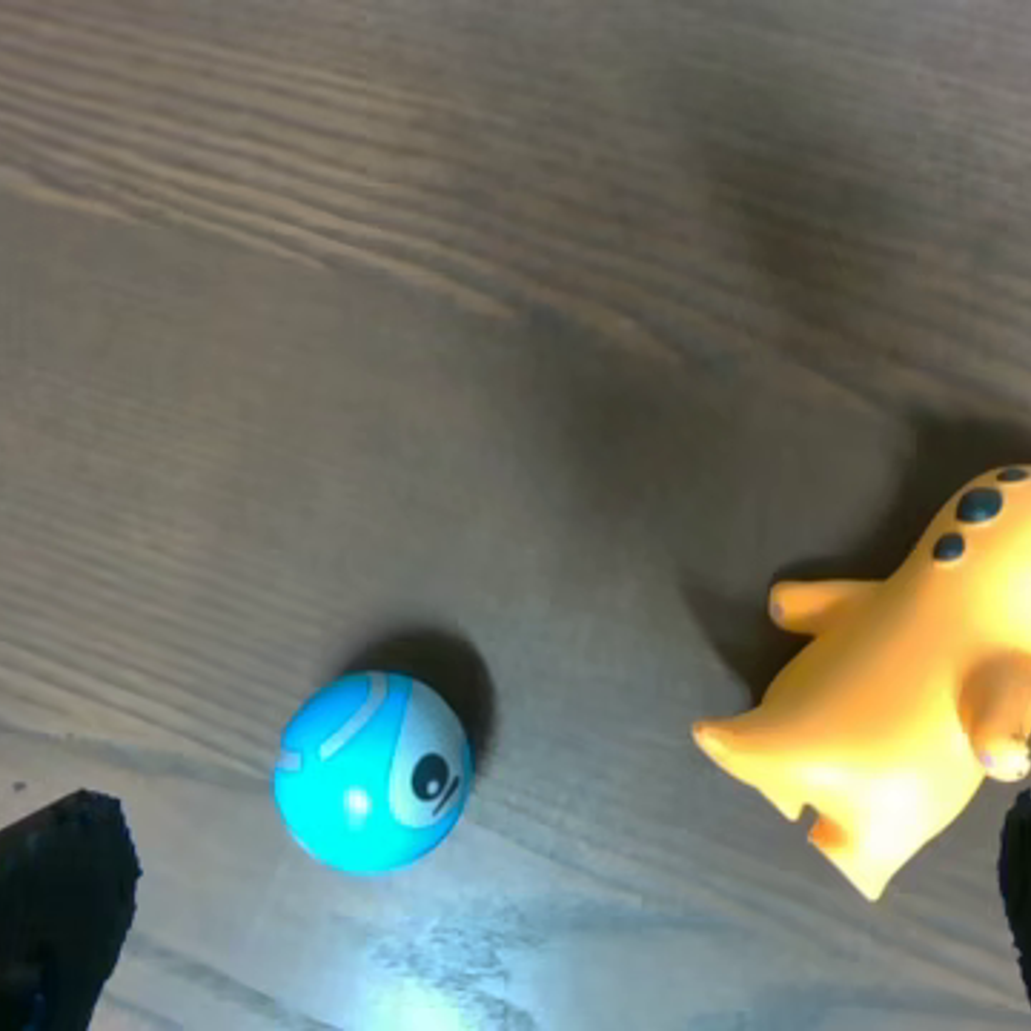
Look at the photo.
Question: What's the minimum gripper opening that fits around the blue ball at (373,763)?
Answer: 56 millimeters

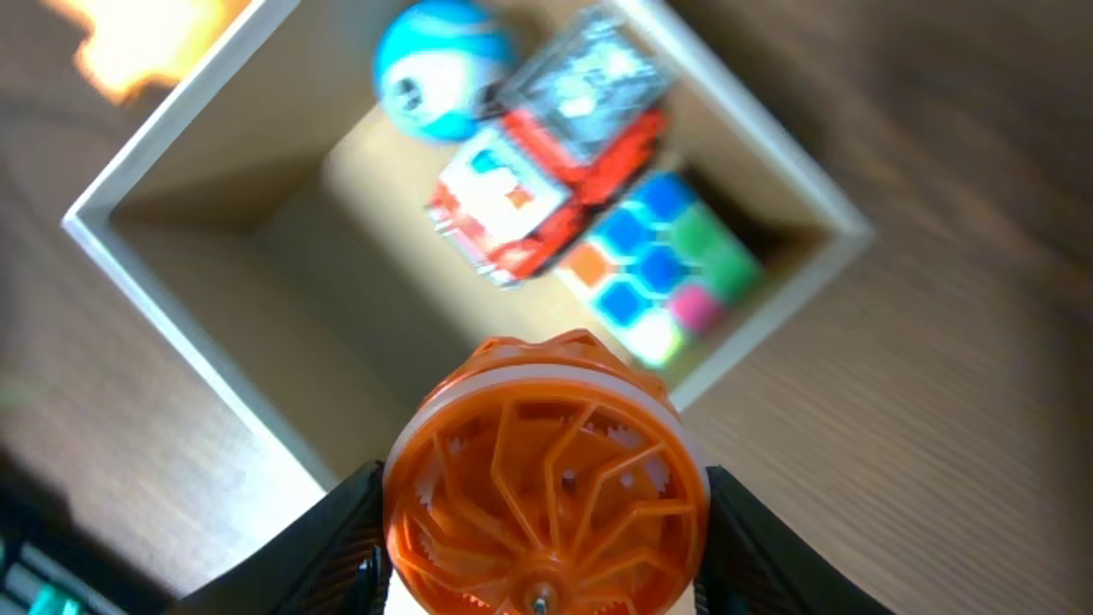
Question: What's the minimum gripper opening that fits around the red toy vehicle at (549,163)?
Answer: 55 millimeters

